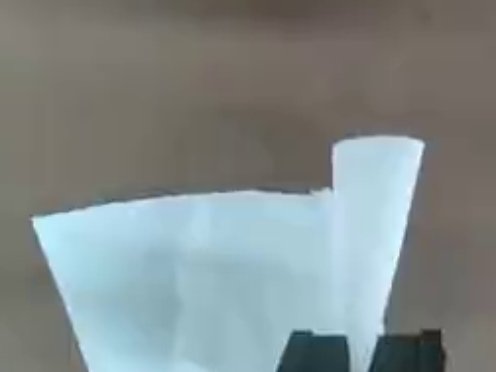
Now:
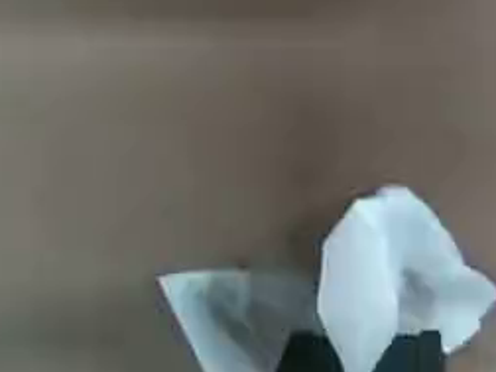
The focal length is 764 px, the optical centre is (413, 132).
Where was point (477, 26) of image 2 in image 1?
[262, 24]
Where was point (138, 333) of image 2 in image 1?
out of view
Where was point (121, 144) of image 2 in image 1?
out of view
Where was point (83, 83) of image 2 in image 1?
out of view
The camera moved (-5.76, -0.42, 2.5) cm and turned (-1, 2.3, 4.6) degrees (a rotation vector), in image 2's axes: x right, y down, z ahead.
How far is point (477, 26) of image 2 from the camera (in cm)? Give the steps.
In image 1: (262, 24)
Lens distortion: small
Corrected for the turn = (262, 24) rotated by (1, -2.3, -4.6) degrees = (221, 23)
Disparity in x = 221 − 477 = -256 px
Pixels from centre = 221 − 413 = -192 px
Depth = (focal length × move right − pixels from centre × move ahead) / disparity = (764 × (-5.76) − (-192) × 2.5) / (-256) = (-4400.64 − (-480)) / (-256) = -3920.64 / (-256) = 15.3 cm
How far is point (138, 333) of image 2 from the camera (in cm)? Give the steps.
In image 1: out of view, so can't triangulate
Depth ≈ 17.4 cm
